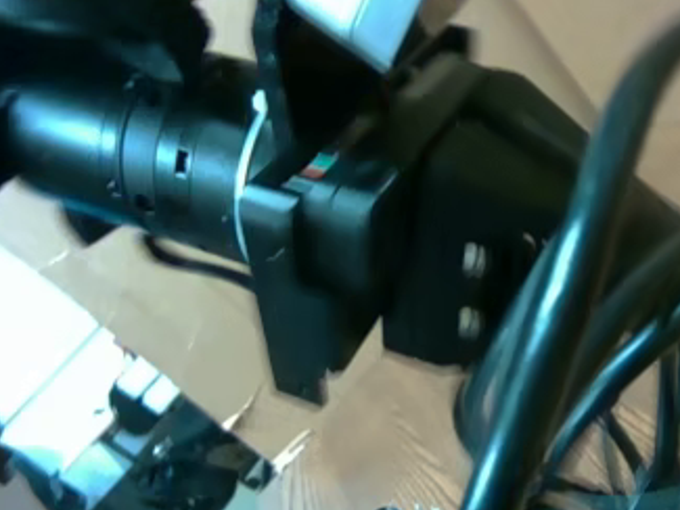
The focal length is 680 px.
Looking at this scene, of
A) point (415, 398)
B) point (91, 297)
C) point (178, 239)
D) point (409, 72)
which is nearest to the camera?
point (409, 72)

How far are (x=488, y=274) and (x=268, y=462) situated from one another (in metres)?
1.030

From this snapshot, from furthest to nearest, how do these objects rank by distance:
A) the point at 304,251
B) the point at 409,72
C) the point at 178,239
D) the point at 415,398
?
the point at 415,398 > the point at 178,239 > the point at 409,72 > the point at 304,251

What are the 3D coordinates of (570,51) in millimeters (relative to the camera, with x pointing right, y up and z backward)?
(336, 297, -965)

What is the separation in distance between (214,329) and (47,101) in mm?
902

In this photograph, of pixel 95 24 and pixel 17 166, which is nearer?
pixel 95 24

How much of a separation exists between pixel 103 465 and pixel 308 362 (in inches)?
116.85

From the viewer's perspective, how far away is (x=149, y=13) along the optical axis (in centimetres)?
17.9

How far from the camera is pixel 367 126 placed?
0.156 m

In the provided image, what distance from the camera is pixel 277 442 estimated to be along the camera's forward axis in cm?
112.0

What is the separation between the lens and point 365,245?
138mm

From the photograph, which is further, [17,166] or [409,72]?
[17,166]

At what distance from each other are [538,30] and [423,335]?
3.086 feet

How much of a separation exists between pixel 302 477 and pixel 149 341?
31.0 centimetres

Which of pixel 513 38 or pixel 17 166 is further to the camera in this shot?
pixel 513 38

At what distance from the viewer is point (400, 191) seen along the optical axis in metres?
0.144

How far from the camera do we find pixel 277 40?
144 millimetres

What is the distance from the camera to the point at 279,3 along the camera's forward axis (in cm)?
14.0

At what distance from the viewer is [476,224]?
150 millimetres

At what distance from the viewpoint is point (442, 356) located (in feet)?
0.575

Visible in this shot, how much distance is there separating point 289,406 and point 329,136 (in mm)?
1000

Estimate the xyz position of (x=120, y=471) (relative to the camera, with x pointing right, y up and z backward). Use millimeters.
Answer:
(-876, -885, -2876)

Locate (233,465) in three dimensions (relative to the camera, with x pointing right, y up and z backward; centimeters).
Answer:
(-44.3, -90.2, -295.7)
